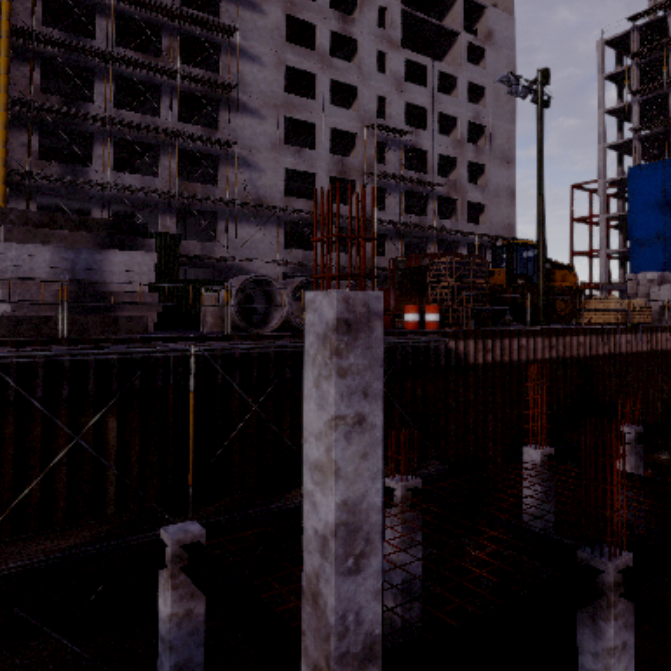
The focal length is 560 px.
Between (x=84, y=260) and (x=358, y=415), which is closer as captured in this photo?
(x=358, y=415)

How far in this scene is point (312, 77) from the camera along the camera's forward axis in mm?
45162

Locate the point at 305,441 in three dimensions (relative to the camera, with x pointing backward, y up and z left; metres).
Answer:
(-6.08, -1.11, 0.29)

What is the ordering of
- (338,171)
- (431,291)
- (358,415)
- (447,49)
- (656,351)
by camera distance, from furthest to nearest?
(447,49), (338,171), (656,351), (431,291), (358,415)

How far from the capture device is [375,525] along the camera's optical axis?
19.4 ft

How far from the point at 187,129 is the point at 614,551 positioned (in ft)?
122

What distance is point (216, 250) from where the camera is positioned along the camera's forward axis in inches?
1561

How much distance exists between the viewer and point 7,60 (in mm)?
30410

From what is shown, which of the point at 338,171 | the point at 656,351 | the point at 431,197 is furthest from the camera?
the point at 431,197

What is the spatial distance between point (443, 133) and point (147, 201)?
31.4 metres

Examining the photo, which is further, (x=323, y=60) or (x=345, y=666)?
(x=323, y=60)

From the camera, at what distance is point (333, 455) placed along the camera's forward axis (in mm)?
5618

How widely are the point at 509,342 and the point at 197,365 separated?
12.3 metres

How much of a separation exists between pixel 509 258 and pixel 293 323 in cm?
1439

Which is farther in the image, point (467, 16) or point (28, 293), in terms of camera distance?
point (467, 16)

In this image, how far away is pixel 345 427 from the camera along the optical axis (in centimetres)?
567

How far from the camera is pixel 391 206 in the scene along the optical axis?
47.9 meters

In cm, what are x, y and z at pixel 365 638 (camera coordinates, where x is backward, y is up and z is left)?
(-589, -304, -33)

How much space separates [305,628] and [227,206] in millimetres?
36396

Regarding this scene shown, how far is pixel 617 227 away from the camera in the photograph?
6842 cm

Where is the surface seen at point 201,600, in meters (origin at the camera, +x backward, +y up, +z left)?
(-10.25, -4.52, 2.26)

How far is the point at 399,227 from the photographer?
1896 inches

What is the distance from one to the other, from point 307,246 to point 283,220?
10.5 metres
